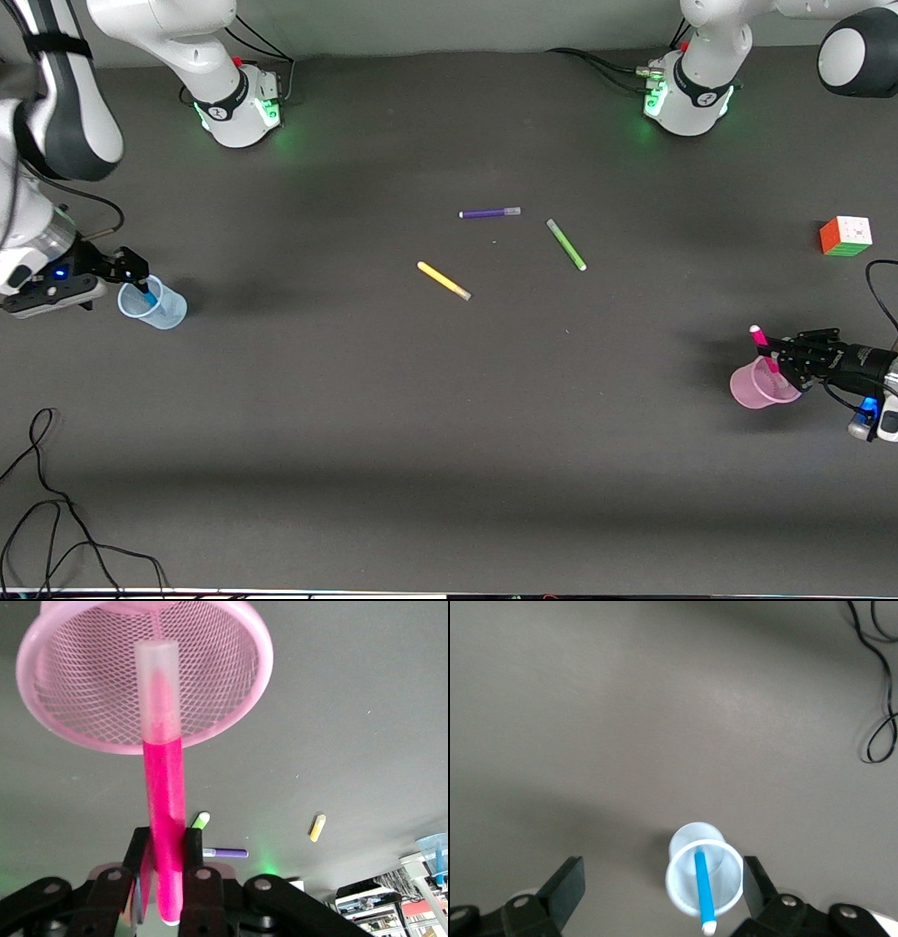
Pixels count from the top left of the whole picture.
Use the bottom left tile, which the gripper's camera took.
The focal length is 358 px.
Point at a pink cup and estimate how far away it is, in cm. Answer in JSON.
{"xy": [61, 702], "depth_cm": 13.6}
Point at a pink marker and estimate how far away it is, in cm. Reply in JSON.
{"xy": [163, 780], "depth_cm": 13.8}
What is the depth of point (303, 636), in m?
0.252
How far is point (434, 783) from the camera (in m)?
0.588
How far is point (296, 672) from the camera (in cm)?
28.4
